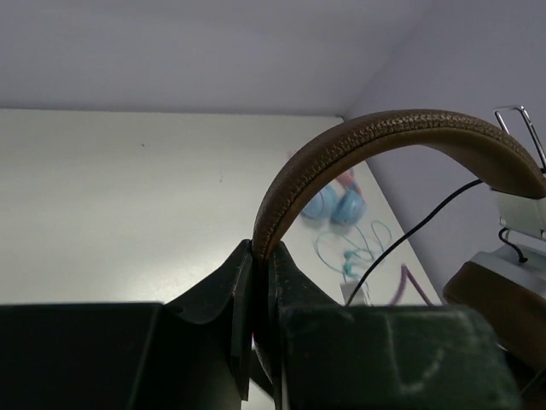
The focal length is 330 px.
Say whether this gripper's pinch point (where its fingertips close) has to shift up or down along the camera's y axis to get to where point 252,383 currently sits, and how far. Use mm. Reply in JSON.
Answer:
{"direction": "down", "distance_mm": 263}

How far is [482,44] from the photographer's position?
0.67 metres

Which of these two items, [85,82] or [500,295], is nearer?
[500,295]

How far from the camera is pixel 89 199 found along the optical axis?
1.908 feet

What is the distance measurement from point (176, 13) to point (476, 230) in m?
0.74

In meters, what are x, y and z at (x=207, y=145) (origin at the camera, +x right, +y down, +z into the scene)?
(-0.152, -0.144, 0.751)

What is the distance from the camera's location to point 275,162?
2.661ft

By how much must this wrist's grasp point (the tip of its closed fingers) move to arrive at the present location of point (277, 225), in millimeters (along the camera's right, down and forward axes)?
(7, -11, -29)

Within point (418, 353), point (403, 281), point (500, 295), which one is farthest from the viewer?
point (403, 281)

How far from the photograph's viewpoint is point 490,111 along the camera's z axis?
26.64 inches

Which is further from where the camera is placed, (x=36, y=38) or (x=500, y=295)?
(x=36, y=38)

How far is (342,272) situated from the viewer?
0.73 metres

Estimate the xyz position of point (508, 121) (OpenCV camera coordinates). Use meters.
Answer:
(0.460, -0.173, 0.650)

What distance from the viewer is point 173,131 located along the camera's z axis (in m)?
0.73

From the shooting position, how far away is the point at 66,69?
1.923 feet

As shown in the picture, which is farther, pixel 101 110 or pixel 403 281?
pixel 403 281

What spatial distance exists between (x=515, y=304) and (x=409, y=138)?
9.5cm

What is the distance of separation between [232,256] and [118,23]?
592mm

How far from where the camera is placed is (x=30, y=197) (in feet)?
1.78

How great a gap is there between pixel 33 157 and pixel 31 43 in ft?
0.60

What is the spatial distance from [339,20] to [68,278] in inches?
27.83

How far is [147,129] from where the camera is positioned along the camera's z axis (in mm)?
706

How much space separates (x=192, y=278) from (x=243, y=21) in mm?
485

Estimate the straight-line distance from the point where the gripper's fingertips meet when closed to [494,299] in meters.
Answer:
0.11

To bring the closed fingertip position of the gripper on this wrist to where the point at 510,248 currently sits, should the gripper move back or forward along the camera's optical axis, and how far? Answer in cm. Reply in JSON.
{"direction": "forward", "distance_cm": 1.9}

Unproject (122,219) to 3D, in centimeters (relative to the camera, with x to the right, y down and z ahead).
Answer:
(-27.1, 1.6, 58.8)

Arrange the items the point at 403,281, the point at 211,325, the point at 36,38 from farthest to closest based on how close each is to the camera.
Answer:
the point at 403,281 → the point at 36,38 → the point at 211,325
